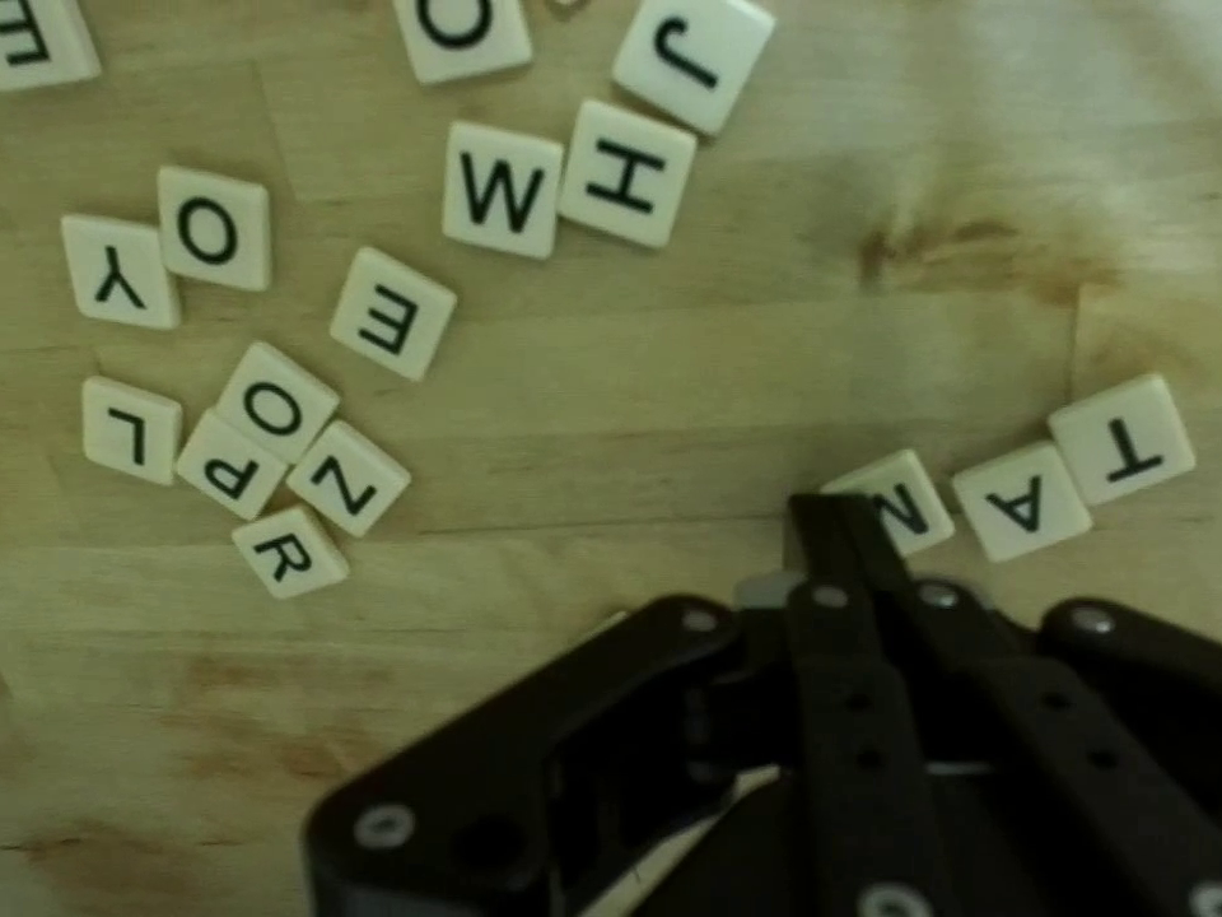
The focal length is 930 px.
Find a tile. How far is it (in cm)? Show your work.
Pixel: (1020, 498)
Opposite edges: (971, 523), (1072, 482)
Size in the image = sqrt((1072 - 971)**2 + (523 - 482)**2) = 109 px
Actual size ~ 1.8 cm
Depth = focal length * actual size / size in the image = 930 * 1.8 / 109 = 15.4 cm
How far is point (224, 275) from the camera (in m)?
0.17
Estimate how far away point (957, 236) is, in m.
0.15
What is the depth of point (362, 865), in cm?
8.1
